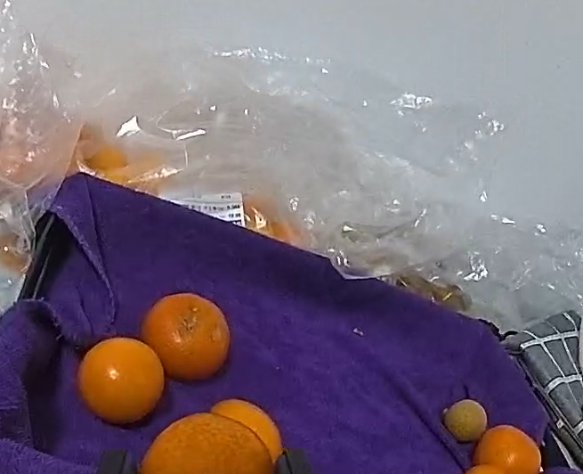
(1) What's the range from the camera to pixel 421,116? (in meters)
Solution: Pixel 421,116 lies at roughly 0.399 m from the camera.
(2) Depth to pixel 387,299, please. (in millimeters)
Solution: From the viewpoint of this photo, pixel 387,299 is 378 mm away.
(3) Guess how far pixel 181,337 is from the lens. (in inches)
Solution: From the lens, pixel 181,337 is about 9.1 in away.
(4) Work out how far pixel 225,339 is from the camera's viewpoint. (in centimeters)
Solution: The range from the camera to pixel 225,339 is 24.4 cm.
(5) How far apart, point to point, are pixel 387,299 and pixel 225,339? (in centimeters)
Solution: Taking depth into account, pixel 387,299 and pixel 225,339 are 16.5 cm apart.
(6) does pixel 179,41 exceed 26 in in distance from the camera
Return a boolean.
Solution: false
